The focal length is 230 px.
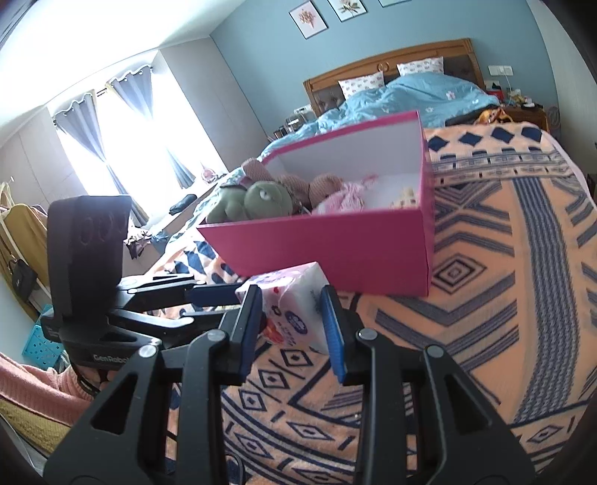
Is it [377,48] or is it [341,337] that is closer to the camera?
[341,337]

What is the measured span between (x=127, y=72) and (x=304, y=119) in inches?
89.67

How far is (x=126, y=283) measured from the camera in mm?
164

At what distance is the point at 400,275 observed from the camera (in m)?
0.172

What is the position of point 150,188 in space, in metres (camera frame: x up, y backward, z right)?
(0.499, -2.174, -1.535)

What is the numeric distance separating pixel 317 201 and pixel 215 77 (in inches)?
112.95

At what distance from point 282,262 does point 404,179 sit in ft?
0.775

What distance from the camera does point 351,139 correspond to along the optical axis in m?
0.345

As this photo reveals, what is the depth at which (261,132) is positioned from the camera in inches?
111.61

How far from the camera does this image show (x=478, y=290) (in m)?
0.151

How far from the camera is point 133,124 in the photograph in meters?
1.896

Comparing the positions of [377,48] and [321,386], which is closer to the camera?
[321,386]

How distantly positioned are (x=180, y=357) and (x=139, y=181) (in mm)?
2614

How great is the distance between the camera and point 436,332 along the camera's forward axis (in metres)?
0.150

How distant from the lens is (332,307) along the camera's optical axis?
100 mm

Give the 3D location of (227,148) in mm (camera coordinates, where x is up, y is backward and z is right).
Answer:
(1012, -2509, -738)

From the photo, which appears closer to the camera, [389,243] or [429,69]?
[389,243]

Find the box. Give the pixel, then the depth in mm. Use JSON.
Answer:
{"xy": [355, 250], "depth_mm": 176}
